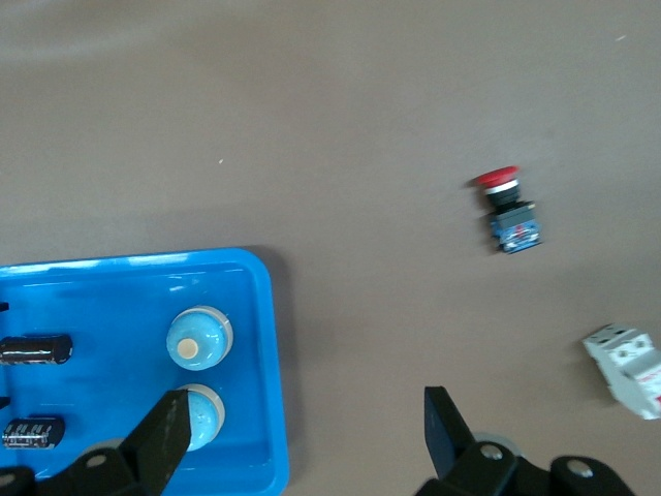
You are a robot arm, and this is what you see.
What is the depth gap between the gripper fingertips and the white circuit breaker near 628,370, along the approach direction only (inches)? 7
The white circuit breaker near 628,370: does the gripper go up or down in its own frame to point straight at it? down
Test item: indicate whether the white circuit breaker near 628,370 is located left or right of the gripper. right
